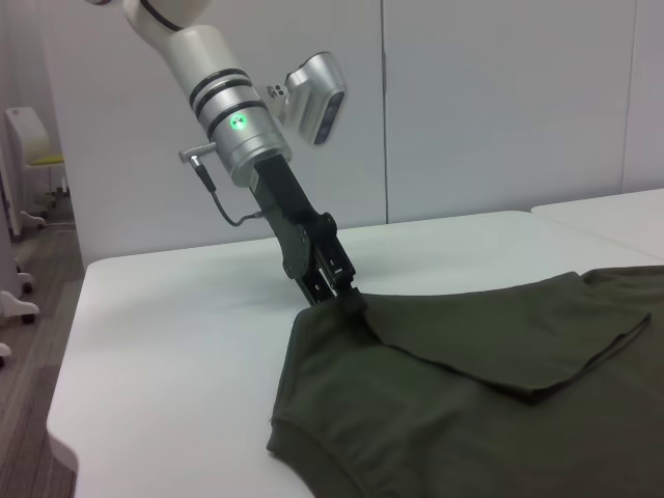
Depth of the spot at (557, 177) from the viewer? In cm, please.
approximately 95.2 centimetres
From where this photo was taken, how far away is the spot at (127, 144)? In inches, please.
approximately 30.1 inches
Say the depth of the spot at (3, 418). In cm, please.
approximately 130.0 centimetres
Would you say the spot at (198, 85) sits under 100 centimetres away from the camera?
yes
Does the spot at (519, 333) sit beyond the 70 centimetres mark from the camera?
no
